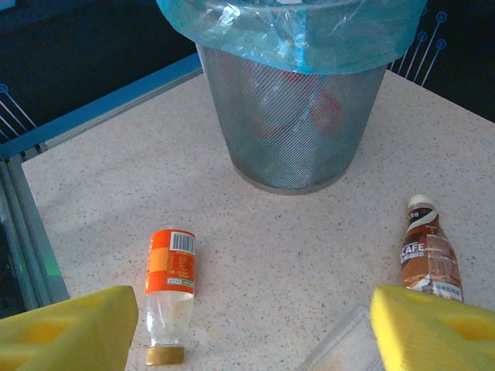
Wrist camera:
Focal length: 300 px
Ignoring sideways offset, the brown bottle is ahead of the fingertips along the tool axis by 19.5 cm.
